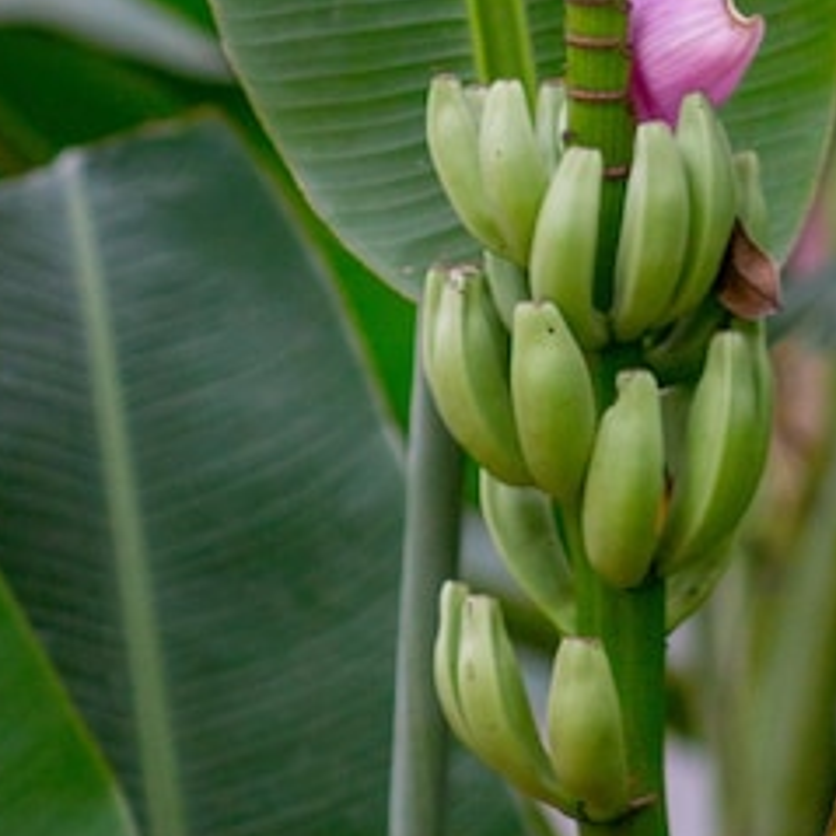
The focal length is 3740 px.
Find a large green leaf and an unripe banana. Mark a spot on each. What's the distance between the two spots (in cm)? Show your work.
Large green leaf: pixel (218, 578), depth ≈ 140.8 cm
Unripe banana: pixel (722, 449), depth ≈ 106.4 cm
Offset across the image ≈ 19.7 cm
Depth offset = 140.8 - 106.4 = 34.4 cm
Straight-line distance = sqrt(offset across the image^2 + depth offset^2) = sqrt(19.7^2 + 34.4^2) = 39.6 cm
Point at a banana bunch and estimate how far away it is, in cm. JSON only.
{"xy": [589, 404], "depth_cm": 105.4}
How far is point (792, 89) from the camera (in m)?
1.30
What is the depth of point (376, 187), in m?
1.26
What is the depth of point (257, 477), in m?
1.42
